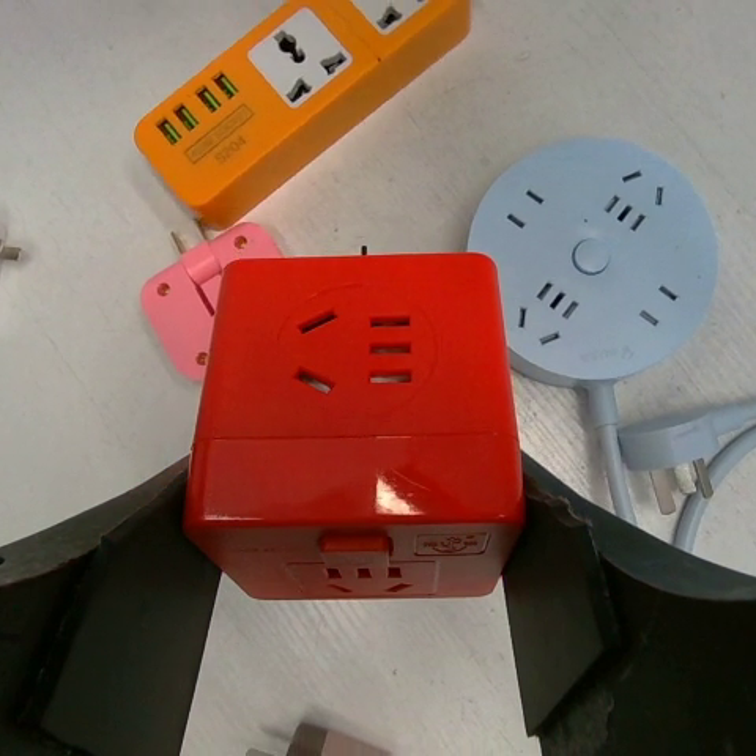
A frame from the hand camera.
### In the camera's image, would moving the red cube adapter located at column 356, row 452 straight to the left head it toward the round socket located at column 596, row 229?
no

### A gripper starting at the camera moves straight at a fixed speed. Which of the round socket or the red cube adapter takes more time to reach?
the round socket

### Measuring the round socket's sideways offset from the gripper along the camera's right-to-left axis, is it negative or positive?
negative

### After turning the picture upside down, would the round socket end up nearer the top edge than the red cube adapter?
no

